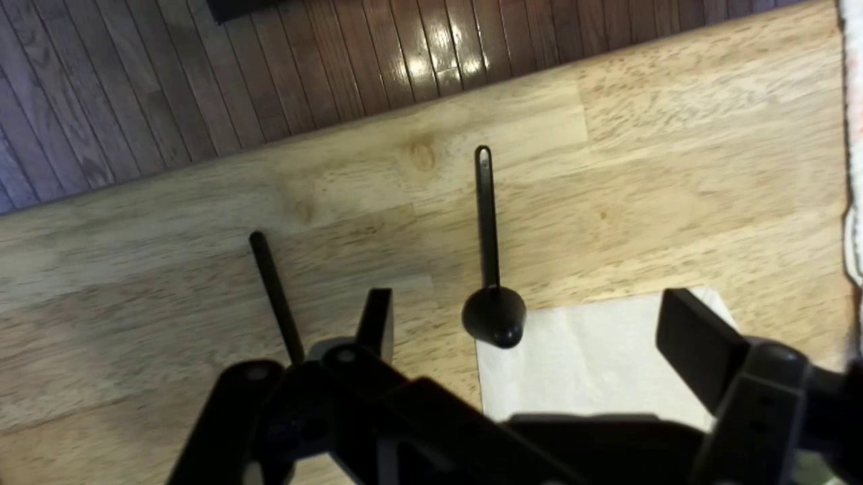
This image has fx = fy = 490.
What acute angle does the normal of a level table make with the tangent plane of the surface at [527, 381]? 90°.
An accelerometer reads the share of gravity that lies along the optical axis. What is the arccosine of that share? 17°.
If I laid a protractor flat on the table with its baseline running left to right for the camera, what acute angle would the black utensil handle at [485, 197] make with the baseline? 84°.
